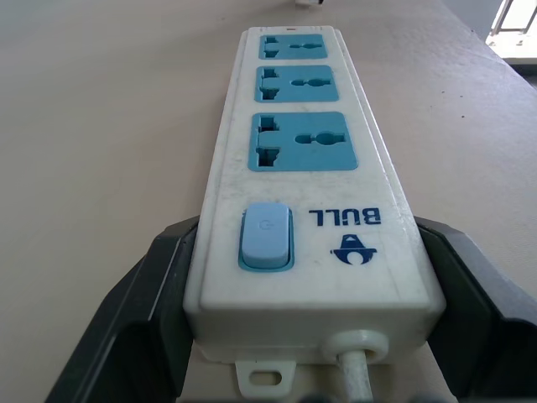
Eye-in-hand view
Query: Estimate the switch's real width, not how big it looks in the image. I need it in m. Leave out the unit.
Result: 0.011
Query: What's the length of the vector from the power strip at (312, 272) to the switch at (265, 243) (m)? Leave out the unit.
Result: 0.013
